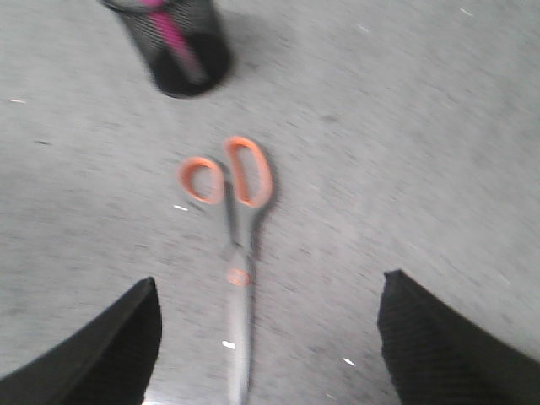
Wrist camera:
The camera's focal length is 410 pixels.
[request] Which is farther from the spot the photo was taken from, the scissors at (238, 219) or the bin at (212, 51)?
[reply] the bin
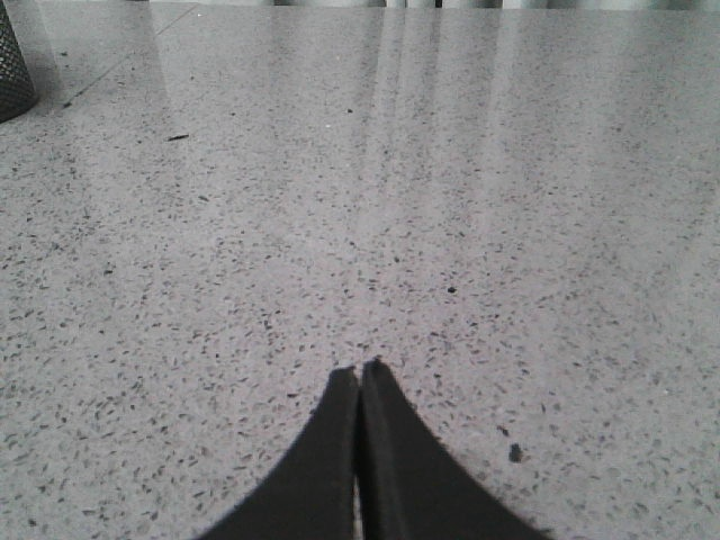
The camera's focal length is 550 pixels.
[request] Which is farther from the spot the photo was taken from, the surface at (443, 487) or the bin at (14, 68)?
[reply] the bin at (14, 68)
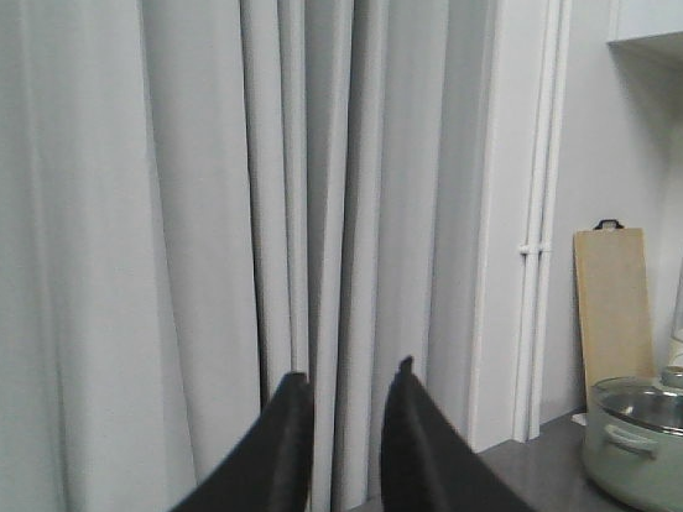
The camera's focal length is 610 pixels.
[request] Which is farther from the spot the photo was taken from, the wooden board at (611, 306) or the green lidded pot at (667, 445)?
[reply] the wooden board
